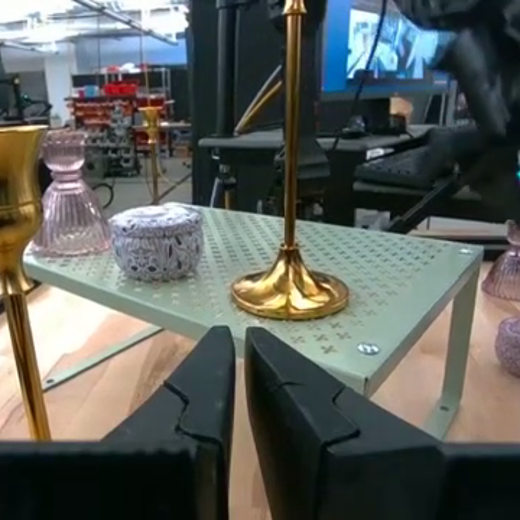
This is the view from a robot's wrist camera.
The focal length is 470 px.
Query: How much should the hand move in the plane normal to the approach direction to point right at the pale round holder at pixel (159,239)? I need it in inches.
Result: 1.4 inches to the left, 1.3 inches down
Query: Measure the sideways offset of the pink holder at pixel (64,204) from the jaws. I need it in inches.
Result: 4.5 inches to the left
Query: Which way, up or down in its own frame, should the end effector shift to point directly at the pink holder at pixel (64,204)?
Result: down
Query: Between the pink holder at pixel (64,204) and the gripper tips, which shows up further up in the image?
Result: the pink holder at pixel (64,204)
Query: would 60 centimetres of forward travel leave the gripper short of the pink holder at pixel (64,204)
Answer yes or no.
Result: no
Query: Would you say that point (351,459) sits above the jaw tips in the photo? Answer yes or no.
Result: no
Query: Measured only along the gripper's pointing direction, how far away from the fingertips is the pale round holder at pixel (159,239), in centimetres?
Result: 19.3 centimetres
